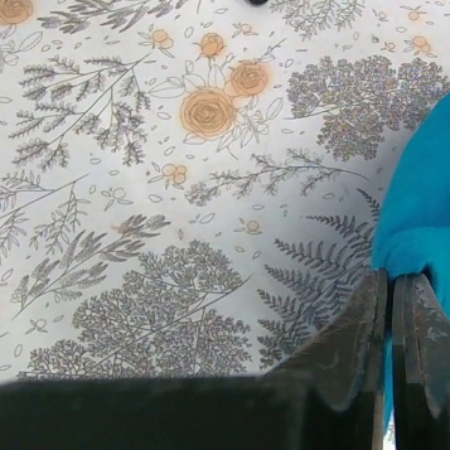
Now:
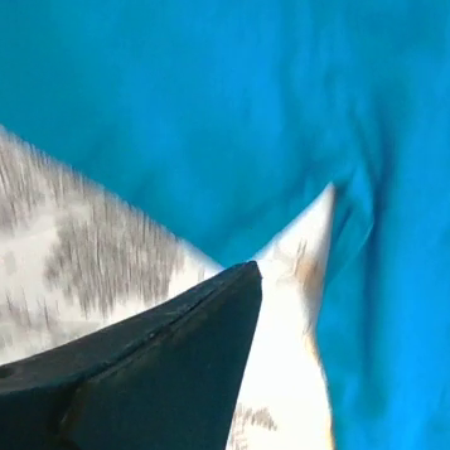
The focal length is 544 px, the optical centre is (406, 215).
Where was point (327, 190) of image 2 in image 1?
out of view
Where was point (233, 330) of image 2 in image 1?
on the gripper
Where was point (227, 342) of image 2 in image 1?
on the gripper
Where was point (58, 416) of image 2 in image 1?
on the gripper
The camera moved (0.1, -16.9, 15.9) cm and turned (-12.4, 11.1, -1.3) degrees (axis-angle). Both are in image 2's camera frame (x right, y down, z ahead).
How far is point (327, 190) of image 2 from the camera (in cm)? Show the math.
Same point in image 1: out of view, so can't triangulate
Depth by eye ≈ 25.4 cm
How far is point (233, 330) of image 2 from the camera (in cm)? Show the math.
Same point in image 1: it moves with the camera, so can't triangulate
Depth by eye ≈ 12.9 cm
